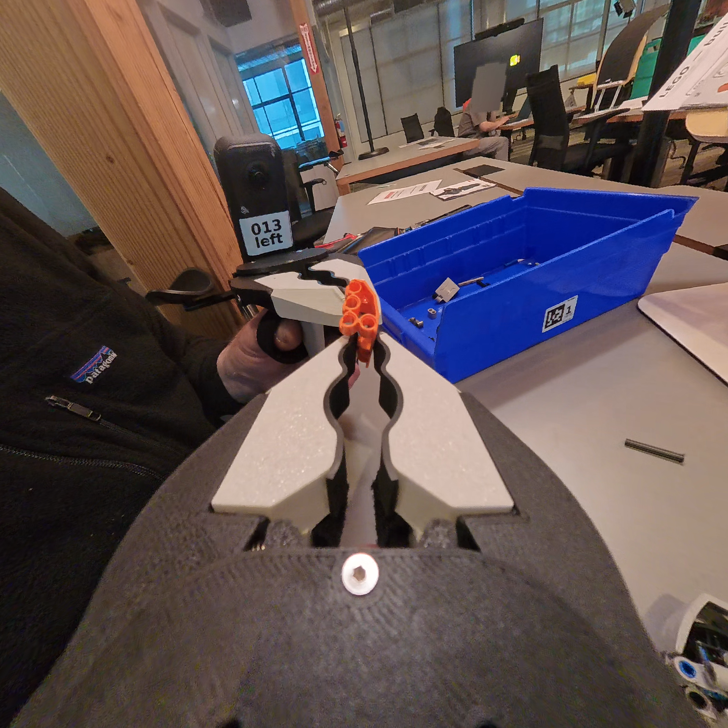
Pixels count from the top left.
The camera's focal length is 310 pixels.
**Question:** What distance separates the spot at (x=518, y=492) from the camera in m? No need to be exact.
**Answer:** 0.07

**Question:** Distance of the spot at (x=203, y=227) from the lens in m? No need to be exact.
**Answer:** 0.55

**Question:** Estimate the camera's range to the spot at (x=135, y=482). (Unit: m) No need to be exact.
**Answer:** 0.22

